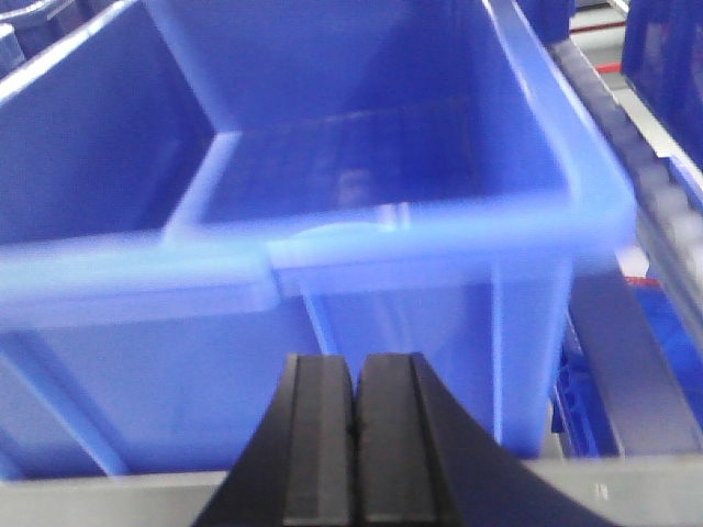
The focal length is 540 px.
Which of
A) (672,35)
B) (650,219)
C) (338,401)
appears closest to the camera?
(338,401)

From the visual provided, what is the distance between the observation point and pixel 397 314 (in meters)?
0.21

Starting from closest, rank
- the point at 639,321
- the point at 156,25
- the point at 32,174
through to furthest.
the point at 639,321
the point at 32,174
the point at 156,25

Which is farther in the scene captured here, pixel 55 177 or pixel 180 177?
pixel 180 177

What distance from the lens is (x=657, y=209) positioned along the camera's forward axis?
17.46 inches

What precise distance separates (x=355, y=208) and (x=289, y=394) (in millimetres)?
395

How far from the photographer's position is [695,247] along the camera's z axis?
38.5 centimetres

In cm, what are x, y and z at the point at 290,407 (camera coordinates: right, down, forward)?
(-1.0, 2.8, 9.3)

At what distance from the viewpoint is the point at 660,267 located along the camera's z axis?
1.346ft

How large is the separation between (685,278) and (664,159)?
6.47 inches

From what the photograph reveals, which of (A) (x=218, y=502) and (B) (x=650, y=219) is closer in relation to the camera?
(A) (x=218, y=502)

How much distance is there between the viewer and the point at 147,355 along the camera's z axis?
0.23 m

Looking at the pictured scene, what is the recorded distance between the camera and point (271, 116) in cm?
63.2

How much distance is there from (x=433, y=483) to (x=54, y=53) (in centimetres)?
45.8

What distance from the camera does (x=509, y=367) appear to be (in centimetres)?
23.0

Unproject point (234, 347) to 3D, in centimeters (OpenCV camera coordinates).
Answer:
(-4.8, 4.2, 22.4)

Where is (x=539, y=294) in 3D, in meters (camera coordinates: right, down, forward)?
(0.067, 0.018, 0.193)

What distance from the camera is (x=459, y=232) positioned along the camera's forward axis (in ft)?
0.58

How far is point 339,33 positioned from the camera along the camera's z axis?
571 millimetres

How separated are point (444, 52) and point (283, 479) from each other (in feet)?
1.82

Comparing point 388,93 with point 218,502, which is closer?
point 218,502

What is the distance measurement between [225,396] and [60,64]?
30.5 centimetres
